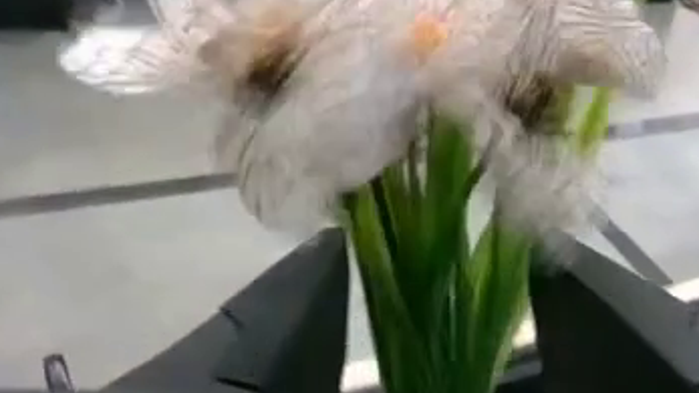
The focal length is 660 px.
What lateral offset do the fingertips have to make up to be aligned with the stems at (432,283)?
3 millimeters left
